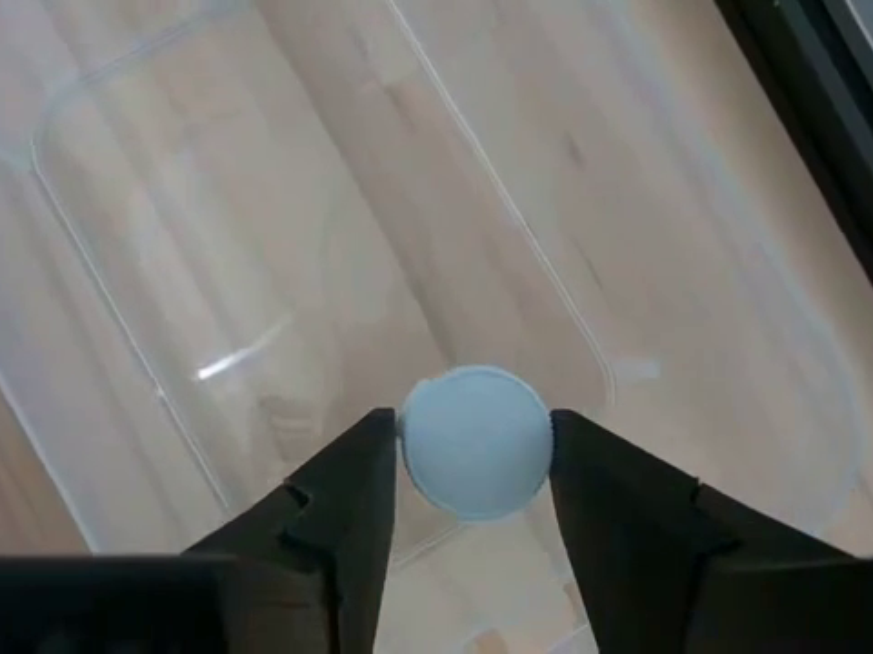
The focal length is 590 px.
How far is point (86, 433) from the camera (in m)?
0.17
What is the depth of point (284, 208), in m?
0.18
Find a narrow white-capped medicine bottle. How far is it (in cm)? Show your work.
Pixel: (471, 442)
Opposite edges: (462, 366), (493, 521)
Size in the image = √((493 − 462)² + (521 − 366)²) = 158 px
Actual size ≈ 3.1 cm
Depth = focal length × actual size ÷ size in the image = 590 × 3.1 ÷ 158 = 11.6 cm
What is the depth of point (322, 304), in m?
0.18
